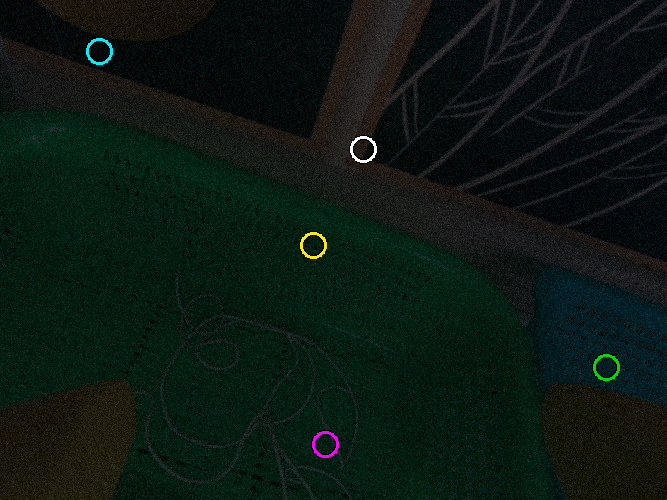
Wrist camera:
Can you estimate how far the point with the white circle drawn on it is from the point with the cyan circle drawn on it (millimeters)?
About 192 millimeters
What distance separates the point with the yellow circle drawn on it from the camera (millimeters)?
About 296 millimeters
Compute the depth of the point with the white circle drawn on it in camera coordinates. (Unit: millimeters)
About 305 millimeters
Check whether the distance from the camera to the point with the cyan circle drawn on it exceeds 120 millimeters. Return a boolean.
True
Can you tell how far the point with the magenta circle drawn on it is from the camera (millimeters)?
About 277 millimeters
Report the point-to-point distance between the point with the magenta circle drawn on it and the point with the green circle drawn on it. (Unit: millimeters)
About 251 millimeters
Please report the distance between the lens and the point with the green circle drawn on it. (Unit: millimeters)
About 349 millimeters
